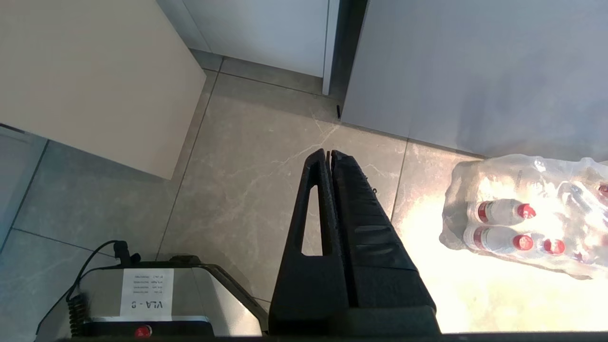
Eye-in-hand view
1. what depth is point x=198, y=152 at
852 mm
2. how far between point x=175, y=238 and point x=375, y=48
681 mm
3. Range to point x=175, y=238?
819 mm
